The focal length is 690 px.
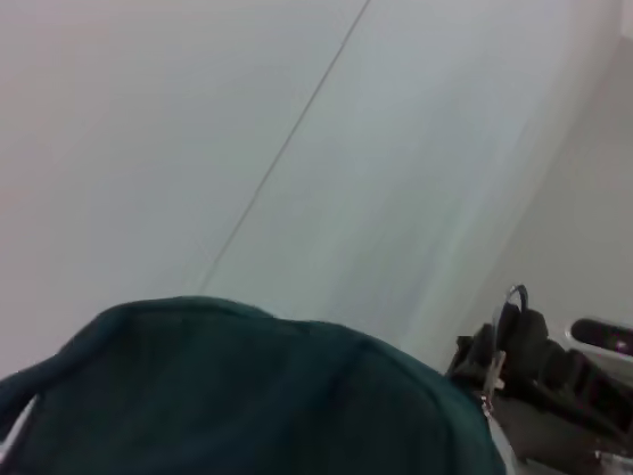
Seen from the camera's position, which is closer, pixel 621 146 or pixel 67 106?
pixel 67 106

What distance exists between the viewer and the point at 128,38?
479mm

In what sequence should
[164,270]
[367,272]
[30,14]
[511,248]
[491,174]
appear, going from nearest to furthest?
[30,14] < [164,270] < [367,272] < [491,174] < [511,248]

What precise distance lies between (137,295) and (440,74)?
492 millimetres

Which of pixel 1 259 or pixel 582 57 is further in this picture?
pixel 582 57

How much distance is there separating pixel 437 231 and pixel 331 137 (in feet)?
1.449

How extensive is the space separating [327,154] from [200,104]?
0.713ft

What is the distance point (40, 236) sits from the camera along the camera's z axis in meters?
0.495

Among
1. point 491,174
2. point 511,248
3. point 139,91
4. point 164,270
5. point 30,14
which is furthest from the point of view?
point 511,248

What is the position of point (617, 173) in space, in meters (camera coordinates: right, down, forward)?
(0.605, -0.128, 1.406)

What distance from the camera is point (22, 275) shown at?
1.628 ft

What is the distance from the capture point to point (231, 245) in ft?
2.253

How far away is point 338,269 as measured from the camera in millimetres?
906

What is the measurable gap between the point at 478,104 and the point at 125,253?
641 mm

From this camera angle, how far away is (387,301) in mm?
1098

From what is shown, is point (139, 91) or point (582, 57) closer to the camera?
point (139, 91)

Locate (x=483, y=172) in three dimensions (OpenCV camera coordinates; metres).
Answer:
(0.282, -0.110, 1.178)

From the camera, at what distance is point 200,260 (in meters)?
0.658

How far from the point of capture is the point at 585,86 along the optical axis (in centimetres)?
141.4

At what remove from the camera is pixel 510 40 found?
3.344 ft

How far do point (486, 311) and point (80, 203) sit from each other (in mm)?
1101

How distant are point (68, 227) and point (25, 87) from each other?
0.377 ft

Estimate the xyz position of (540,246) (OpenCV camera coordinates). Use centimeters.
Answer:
(46.4, 1.9, 144.4)
